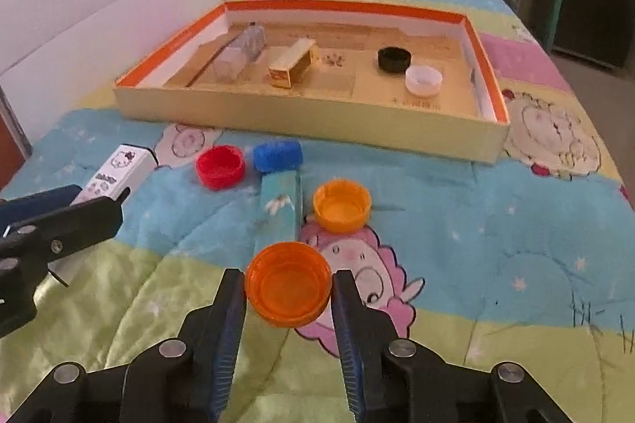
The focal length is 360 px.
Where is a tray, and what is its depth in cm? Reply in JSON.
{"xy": [298, 114], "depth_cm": 23.5}
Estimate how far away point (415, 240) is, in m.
0.180
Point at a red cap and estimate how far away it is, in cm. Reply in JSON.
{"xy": [220, 167], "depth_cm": 23.1}
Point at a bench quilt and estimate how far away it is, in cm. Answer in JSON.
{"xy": [502, 254], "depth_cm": 16.7}
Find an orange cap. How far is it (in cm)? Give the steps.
Location: (289, 292)
Edge pixels: (288, 241), (288, 328)
Apparent size = 328 − 241 = 87 px
True size ≈ 3.1 cm
Distance = focal length × true size / apparent size = 360 × 3.1 / 87 = 12.8 cm
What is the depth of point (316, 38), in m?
0.369
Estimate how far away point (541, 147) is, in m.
0.225
